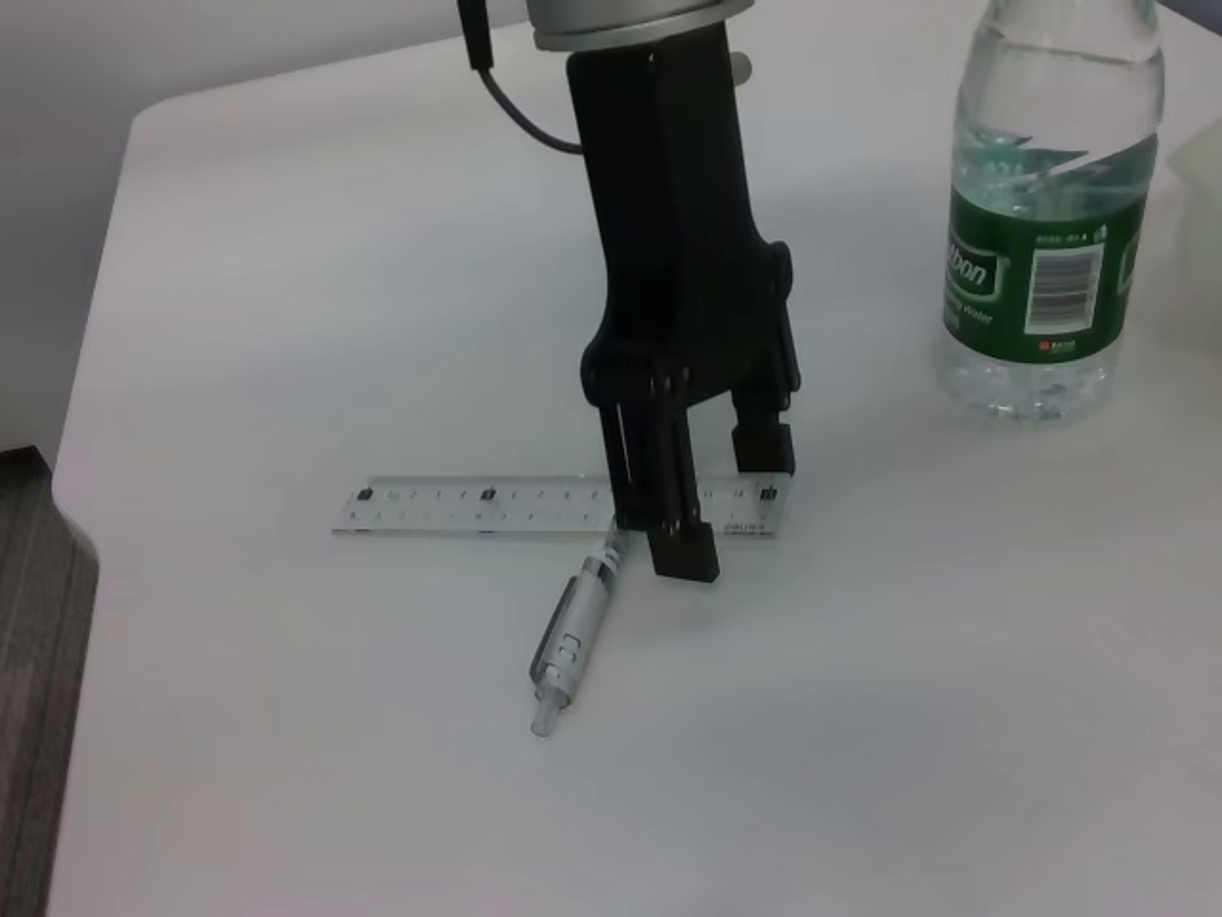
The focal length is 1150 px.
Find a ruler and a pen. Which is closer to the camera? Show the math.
Ruler: pixel (745, 505), depth ≈ 38.1 cm
Pen: pixel (562, 658), depth ≈ 33.4 cm
Comparison: 33.4 < 38.1
Answer: pen
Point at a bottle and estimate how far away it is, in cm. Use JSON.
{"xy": [1058, 115], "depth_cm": 33.3}
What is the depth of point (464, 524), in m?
0.398
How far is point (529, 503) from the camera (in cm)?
40.0
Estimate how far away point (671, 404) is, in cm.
31.2
